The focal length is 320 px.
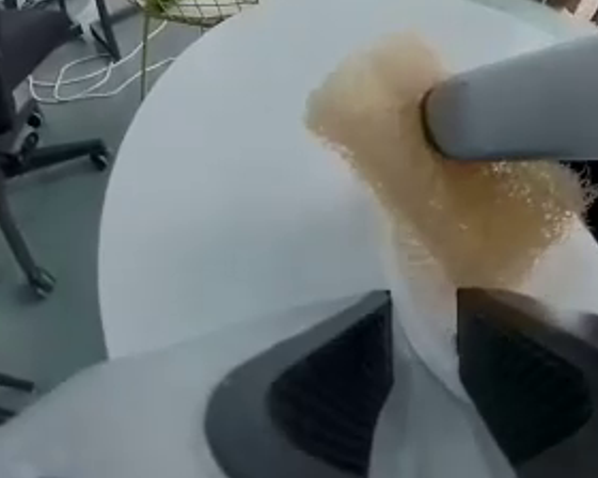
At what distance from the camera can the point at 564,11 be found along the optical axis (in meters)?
1.899

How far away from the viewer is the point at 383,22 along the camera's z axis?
0.244 metres

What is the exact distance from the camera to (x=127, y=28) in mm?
1263

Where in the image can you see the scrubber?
(428,163)

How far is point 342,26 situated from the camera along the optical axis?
0.771 feet
